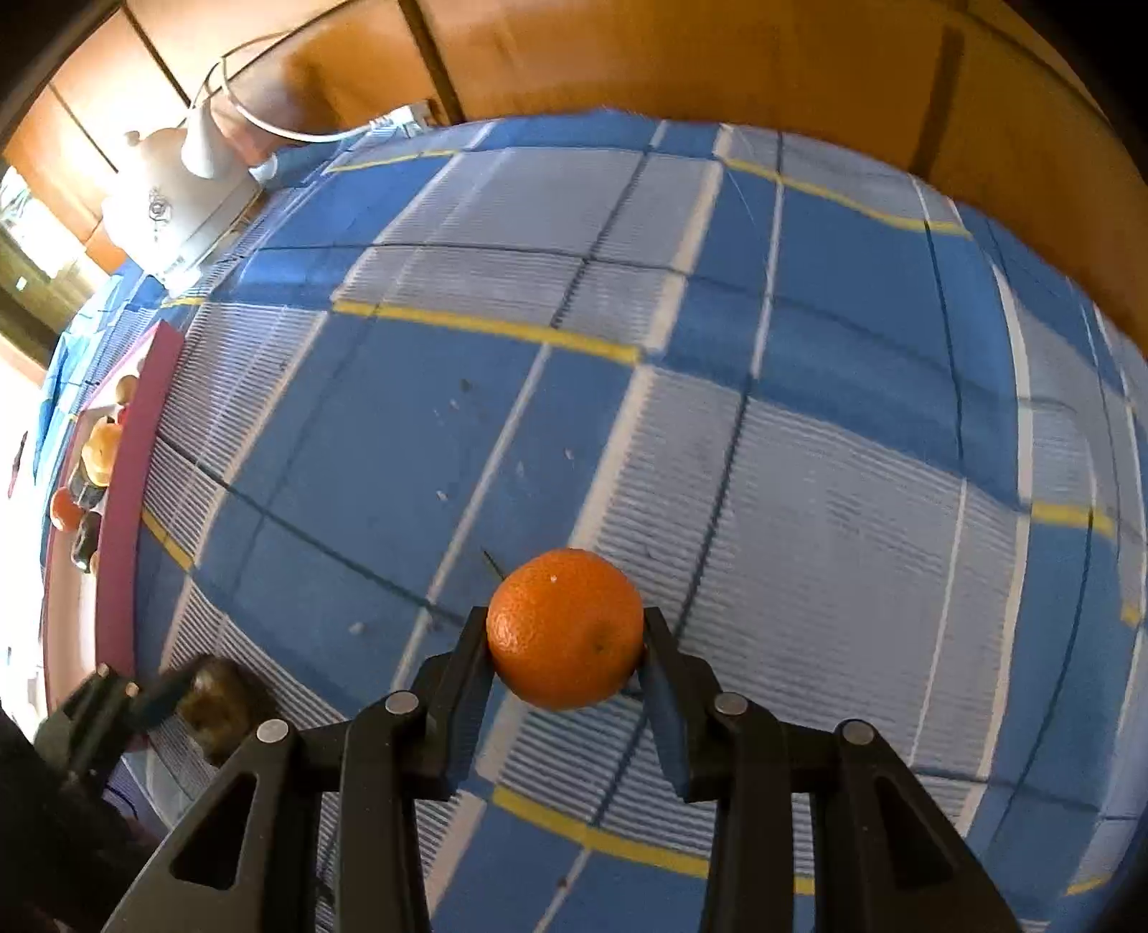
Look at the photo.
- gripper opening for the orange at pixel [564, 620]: 3.8 centimetres.
